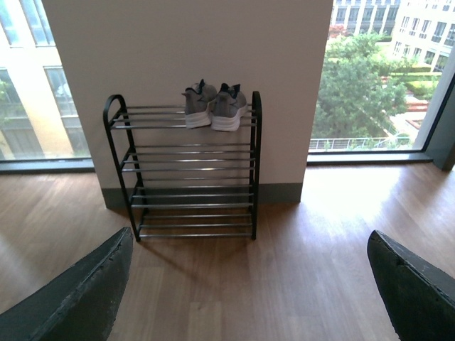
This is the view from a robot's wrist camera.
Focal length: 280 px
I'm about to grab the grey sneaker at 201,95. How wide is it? About 8.8 centimetres.
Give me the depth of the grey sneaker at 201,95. Depth: 83.7 centimetres.
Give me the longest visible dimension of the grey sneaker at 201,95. around 13.3 centimetres
